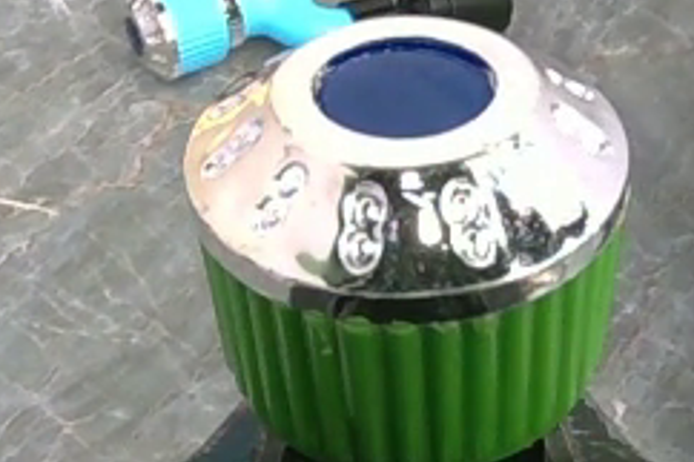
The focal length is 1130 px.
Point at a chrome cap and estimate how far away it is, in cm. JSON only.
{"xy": [454, 216], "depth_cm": 8.6}
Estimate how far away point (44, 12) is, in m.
0.430
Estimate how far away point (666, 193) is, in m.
0.468
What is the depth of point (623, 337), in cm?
43.5
